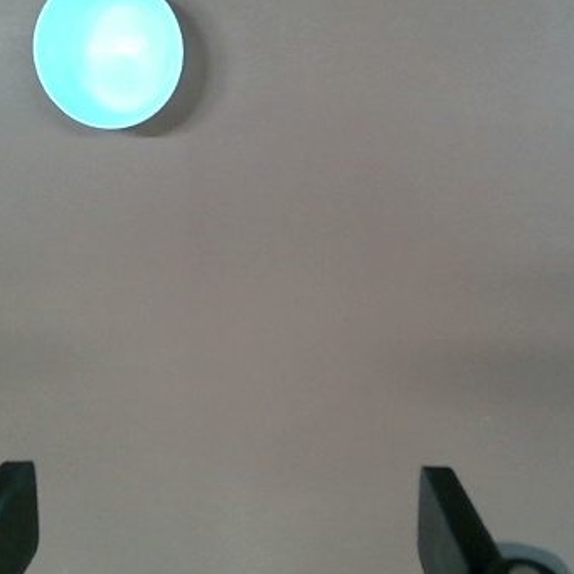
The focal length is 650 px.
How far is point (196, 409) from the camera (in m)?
0.608
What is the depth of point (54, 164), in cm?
57.3
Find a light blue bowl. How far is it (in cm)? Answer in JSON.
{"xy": [106, 34], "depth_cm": 54.4}
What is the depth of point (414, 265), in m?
0.570
